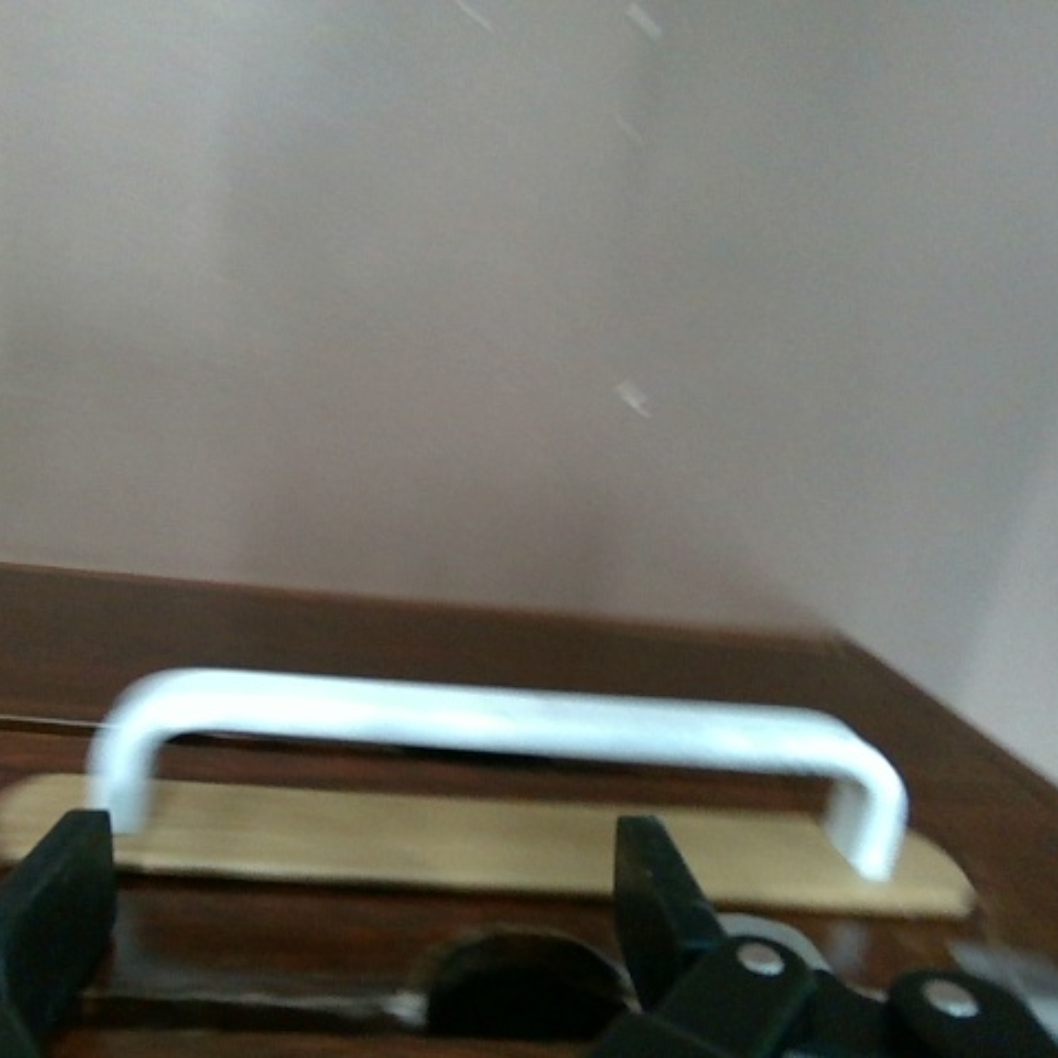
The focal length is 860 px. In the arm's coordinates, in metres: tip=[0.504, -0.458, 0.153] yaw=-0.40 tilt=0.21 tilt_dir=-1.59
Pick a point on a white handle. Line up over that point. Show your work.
White handle: at (173, 704)
Where the gripper would land: (361, 809)
Offset right in the image ≈ -0.037 m
Offset up in the image ≈ 0.028 m
Image right, in the arm's axes = (cos(yaw), sin(yaw)) = (cos(-0.40), sin(-0.40)) = (0.921, -0.389)
Image up, in the arm's axes = (-sin(yaw), cos(yaw)) = (0.389, 0.921)
Move = offset right × image right + offset up × image up = -0.037 × (0.921, -0.389) + 0.028 × (0.389, 0.921) = (-0.023, 0.040) m
Goal = tip + move = (0.504, -0.458) + (-0.023, 0.040) = (0.481, -0.418) m
Distance to move = √((-0.023)² + 0.040²) = 0.046 m
Lined up already (within 0.02 m)? 0.046 ≥ 0.02, so no
